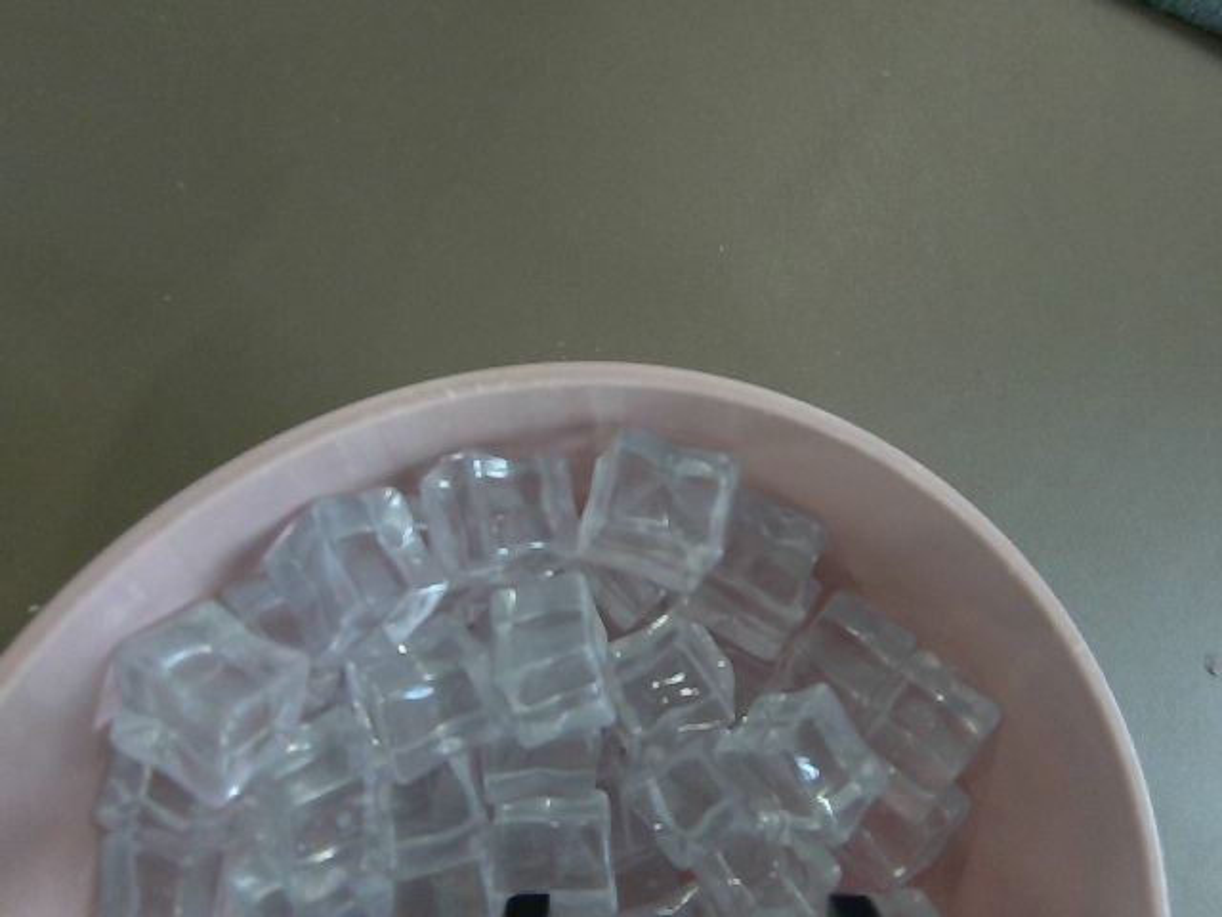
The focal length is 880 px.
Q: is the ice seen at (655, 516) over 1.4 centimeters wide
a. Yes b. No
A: a
